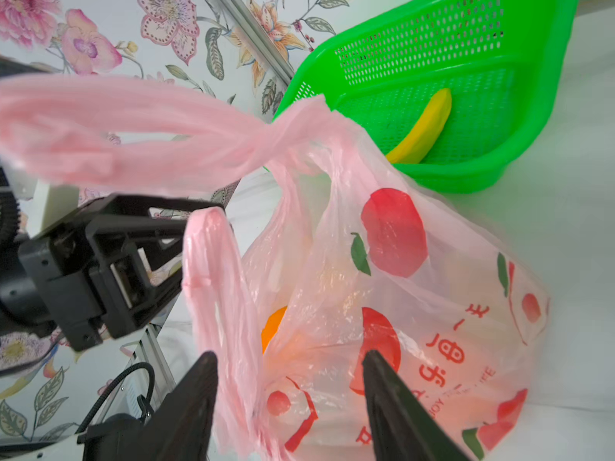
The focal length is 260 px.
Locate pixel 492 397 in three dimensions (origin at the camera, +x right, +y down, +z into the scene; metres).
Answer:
(0.127, 0.107, 0.195)

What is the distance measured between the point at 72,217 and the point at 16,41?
0.50 m

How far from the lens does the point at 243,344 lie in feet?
0.48

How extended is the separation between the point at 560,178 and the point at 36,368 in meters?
0.91

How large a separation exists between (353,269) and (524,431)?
0.629 feet

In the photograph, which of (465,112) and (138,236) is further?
(465,112)

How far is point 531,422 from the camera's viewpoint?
0.23m

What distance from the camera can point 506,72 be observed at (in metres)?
0.35

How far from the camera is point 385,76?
45.8cm

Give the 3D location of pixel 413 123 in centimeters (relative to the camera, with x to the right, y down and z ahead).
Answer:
(15.9, -15.3, 40.0)

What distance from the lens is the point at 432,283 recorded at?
0.609 ft

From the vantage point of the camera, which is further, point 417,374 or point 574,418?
point 574,418

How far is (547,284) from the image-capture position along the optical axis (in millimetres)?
254

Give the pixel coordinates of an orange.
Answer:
(273, 323)

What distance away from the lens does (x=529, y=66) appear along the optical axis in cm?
32.6

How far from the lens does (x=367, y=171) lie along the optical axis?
0.16m

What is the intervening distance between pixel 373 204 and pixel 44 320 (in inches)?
8.76

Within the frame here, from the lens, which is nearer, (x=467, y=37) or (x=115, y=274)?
(x=115, y=274)
